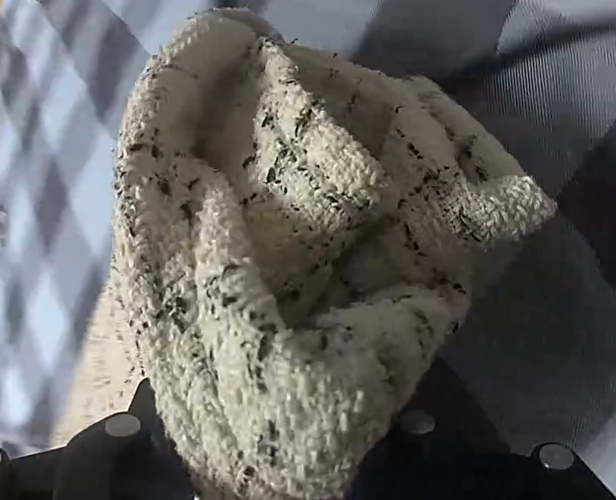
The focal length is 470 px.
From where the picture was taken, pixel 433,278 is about 8.3 cm away.
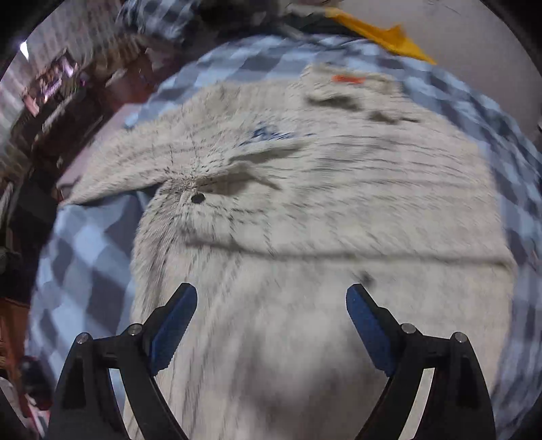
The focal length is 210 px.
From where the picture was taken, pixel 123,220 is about 34.5 cm away.
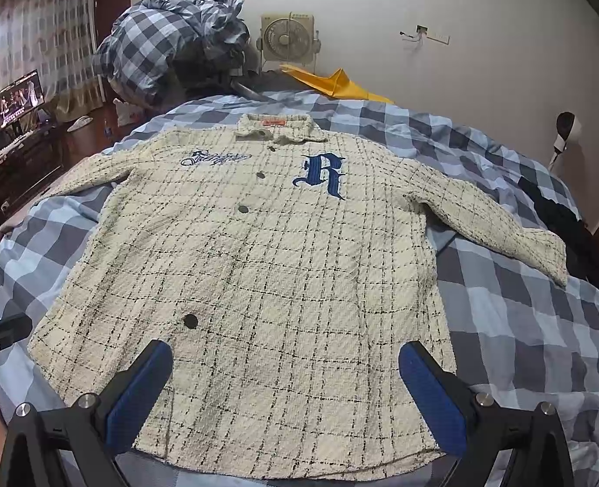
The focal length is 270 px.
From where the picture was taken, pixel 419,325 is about 27.1 cm away.
